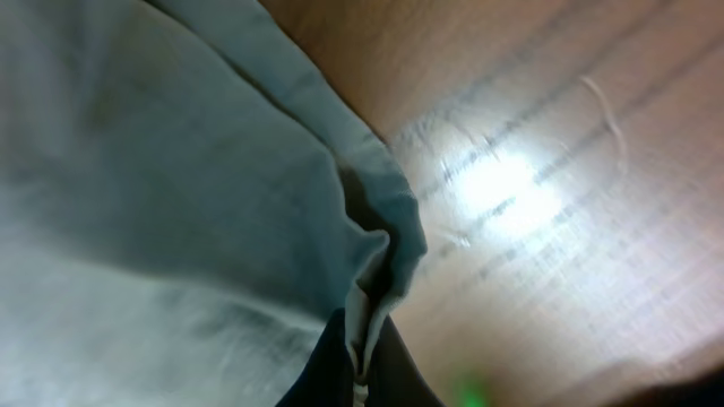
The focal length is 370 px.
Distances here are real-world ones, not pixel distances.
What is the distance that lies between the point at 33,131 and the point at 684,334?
0.214m

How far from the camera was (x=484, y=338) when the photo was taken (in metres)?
0.131

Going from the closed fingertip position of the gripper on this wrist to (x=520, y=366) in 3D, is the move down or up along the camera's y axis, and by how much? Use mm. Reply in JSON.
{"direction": "down", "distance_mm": 28}

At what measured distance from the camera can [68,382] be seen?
0.135 meters

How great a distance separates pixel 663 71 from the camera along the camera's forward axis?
0.084 m

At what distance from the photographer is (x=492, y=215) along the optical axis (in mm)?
104

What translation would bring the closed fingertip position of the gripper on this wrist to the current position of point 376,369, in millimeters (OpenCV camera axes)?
(3, -6, -32)

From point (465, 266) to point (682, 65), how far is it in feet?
0.238

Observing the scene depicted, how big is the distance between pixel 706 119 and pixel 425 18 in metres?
0.076

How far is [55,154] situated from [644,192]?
0.512 feet

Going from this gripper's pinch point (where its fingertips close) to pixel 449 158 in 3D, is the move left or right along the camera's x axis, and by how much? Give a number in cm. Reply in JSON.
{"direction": "right", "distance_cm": 2.4}

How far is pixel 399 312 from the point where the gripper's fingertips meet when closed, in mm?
31

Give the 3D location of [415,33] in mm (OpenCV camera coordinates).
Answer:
(12, -36, 79)

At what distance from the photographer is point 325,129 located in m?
0.090

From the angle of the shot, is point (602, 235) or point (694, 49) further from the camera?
point (602, 235)

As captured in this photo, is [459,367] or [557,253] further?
[459,367]

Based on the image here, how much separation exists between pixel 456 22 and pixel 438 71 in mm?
11

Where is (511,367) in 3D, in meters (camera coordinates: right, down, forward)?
(0.059, 0.064, 0.140)

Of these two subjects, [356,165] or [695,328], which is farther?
[695,328]

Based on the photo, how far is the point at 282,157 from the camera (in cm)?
9.3

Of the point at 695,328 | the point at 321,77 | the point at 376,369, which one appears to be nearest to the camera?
the point at 376,369

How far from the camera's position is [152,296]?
0.114 metres

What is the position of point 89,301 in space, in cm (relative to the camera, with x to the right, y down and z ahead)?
(-8.5, 3.1, 11.4)

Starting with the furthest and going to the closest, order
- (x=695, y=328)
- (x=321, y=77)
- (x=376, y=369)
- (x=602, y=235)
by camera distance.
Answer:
(x=695, y=328), (x=602, y=235), (x=321, y=77), (x=376, y=369)

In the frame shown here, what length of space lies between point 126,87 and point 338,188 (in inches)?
2.17

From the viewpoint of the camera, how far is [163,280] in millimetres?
110

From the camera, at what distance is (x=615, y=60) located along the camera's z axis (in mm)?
82
